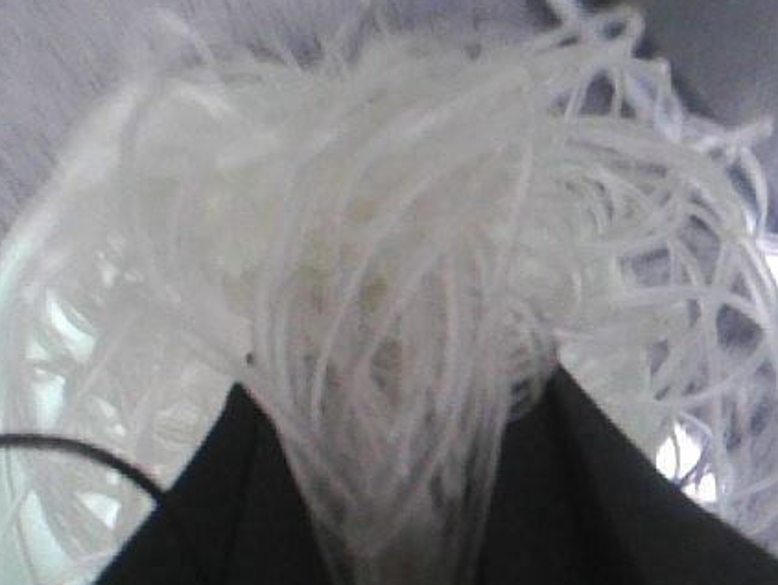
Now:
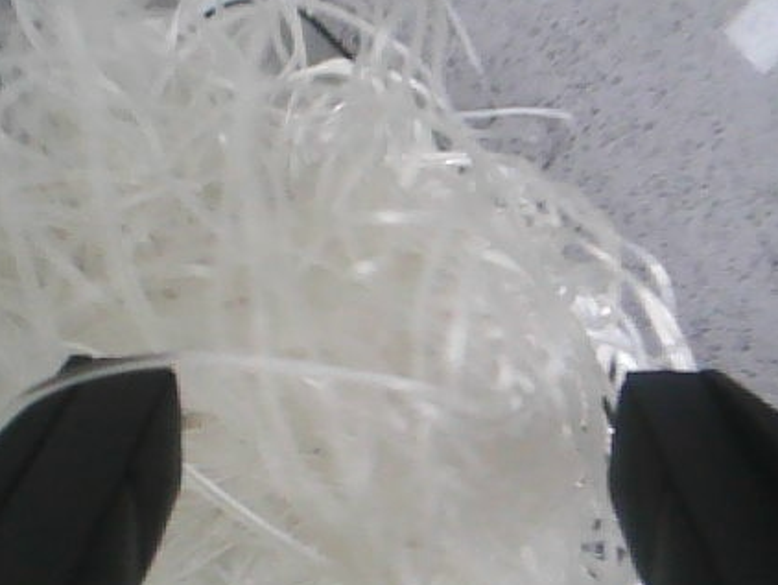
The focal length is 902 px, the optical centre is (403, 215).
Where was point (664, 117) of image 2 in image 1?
out of view
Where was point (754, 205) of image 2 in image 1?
out of view
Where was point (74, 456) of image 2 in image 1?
on the gripper
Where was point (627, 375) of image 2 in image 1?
on the gripper
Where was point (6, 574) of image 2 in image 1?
on the gripper
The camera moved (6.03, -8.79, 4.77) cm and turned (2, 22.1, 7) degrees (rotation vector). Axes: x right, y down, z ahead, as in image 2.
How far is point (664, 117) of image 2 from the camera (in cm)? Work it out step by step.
In image 1: out of view, so can't triangulate
Estimated depth ≈ 29.9 cm
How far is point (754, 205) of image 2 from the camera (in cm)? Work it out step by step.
In image 1: out of view, so can't triangulate
Estimated depth ≈ 30.2 cm
